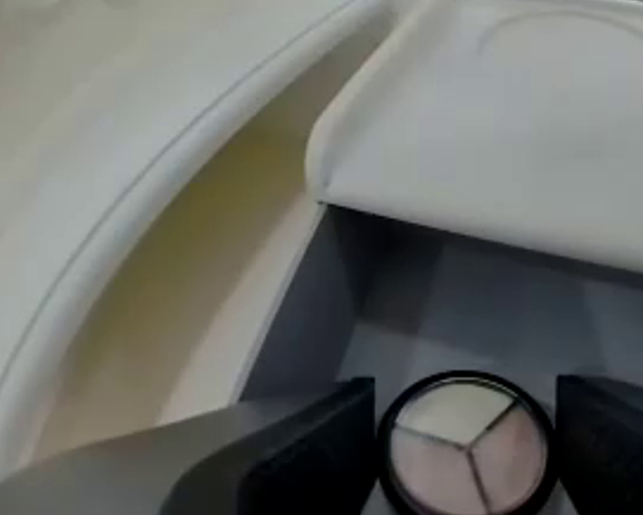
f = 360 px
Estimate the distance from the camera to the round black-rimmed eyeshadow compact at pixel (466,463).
0.077 m
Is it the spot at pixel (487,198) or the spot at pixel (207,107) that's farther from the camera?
the spot at pixel (207,107)
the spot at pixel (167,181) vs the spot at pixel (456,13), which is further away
the spot at pixel (456,13)
